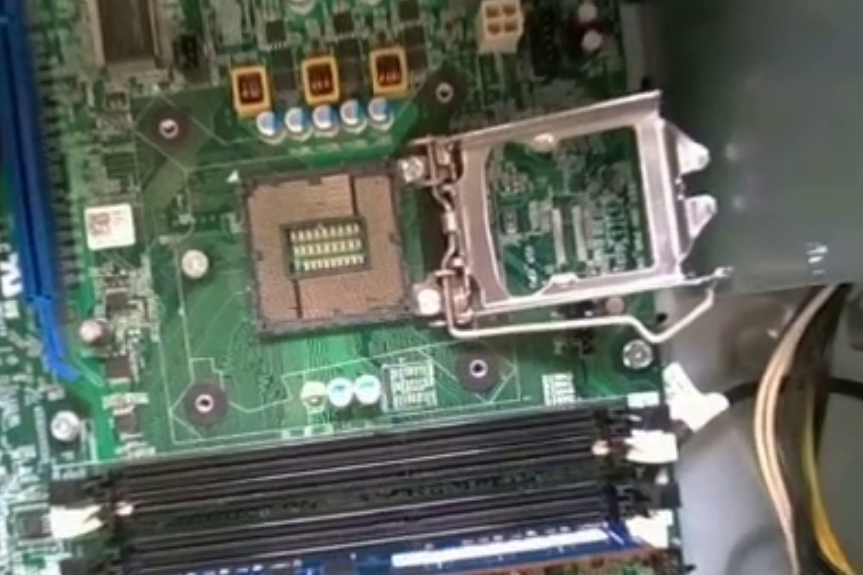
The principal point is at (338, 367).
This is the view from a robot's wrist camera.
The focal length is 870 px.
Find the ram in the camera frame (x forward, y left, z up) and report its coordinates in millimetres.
(221, -11, -50)
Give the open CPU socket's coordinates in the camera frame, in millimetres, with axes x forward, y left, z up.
(235, 5, 33)
